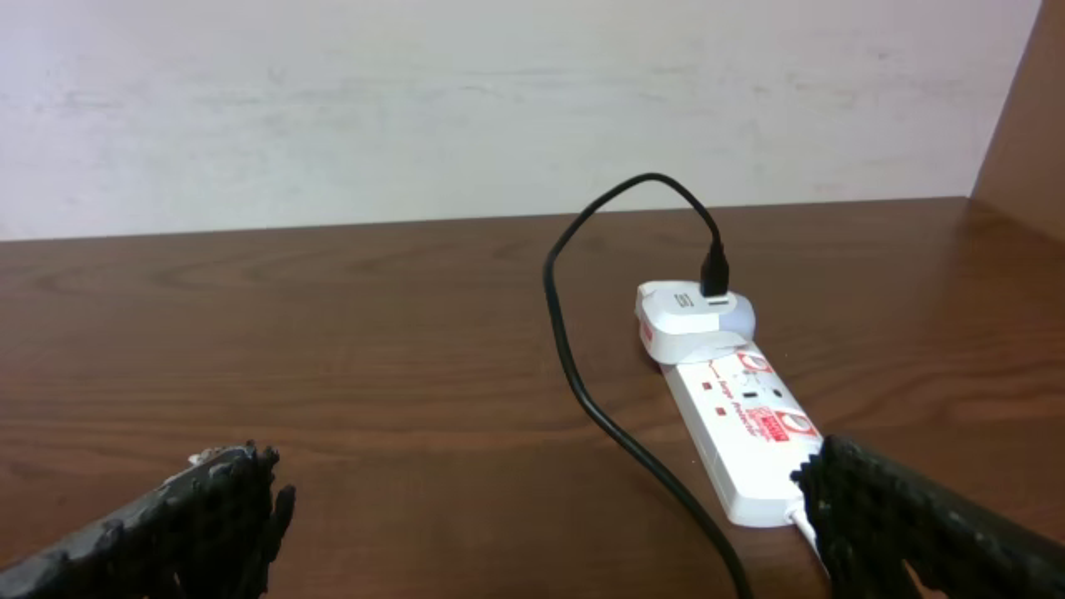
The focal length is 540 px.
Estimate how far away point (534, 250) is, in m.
0.537
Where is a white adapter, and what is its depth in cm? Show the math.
Position in the image: (696, 326)
Edge pixels: (641, 322), (754, 322)
Span in the image = 754 − 641 = 113 px
Actual span ≈ 7.0 cm
Depth = focal length × actual span / span in the image = 540 × 7.0 / 113 = 33.5 cm
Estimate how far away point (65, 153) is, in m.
0.542
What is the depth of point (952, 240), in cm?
53.4
